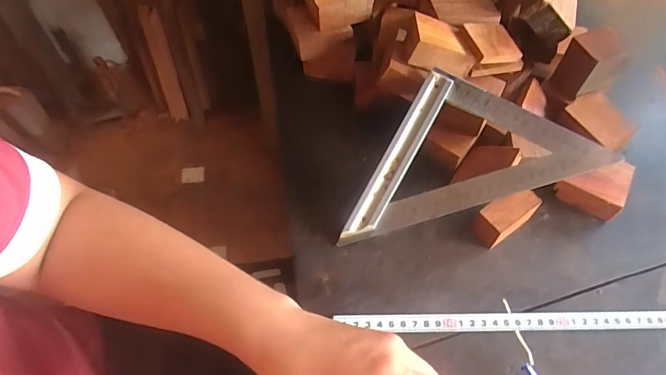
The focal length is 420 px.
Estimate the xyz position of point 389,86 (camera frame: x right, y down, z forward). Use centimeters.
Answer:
(5.7, -9.8, 41.9)

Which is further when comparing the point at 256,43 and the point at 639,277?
the point at 256,43

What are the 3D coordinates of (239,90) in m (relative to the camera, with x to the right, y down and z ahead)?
(-0.315, -0.331, 1.554)

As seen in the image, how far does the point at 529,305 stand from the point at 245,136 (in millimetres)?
1200

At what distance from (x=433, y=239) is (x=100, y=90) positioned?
1400 millimetres

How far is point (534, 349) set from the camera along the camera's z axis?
0.331 metres

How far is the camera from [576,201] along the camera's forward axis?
1.284ft

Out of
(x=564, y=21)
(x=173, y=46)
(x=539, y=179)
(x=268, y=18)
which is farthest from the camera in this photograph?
(x=173, y=46)

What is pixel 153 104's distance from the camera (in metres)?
1.712

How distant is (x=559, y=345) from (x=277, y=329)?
0.238 meters

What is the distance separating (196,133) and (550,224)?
4.212 ft

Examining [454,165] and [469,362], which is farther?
[454,165]

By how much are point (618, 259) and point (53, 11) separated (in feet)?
5.795

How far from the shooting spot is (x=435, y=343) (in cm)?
33.7

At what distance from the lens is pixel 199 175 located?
1462 millimetres

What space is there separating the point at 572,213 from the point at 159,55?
58.92 inches

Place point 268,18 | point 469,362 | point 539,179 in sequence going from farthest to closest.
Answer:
1. point 268,18
2. point 539,179
3. point 469,362

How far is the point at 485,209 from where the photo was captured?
0.364 m

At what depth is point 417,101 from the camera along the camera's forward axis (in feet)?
1.295

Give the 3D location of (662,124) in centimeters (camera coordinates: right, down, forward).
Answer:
(37.3, -7.1, 44.5)

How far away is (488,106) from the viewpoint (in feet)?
1.267

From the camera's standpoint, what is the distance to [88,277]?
1.151 feet

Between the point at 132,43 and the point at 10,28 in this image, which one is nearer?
the point at 10,28
